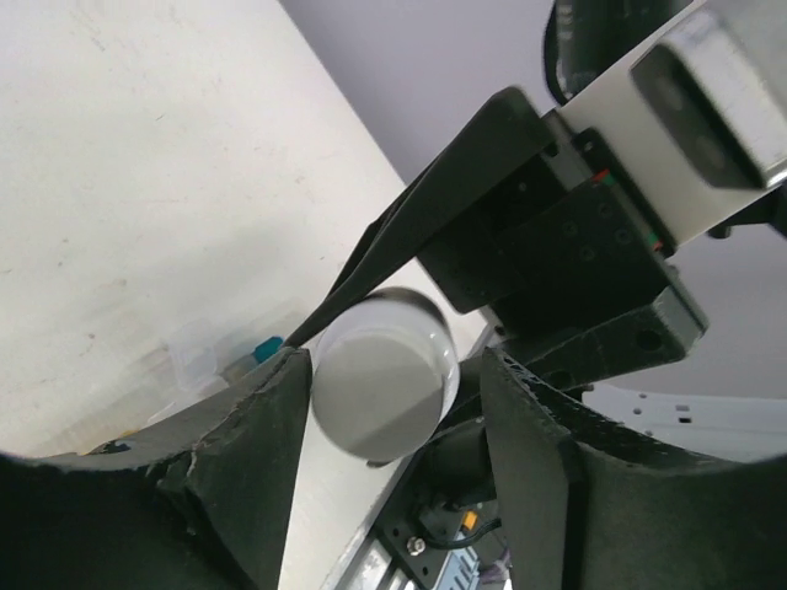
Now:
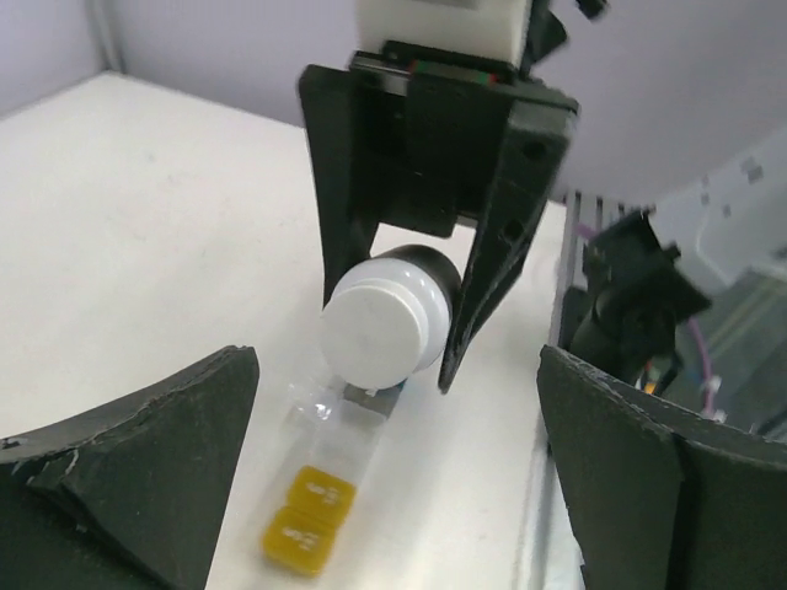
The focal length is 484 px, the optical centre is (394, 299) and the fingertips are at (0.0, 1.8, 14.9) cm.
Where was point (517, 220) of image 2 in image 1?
[570, 375]
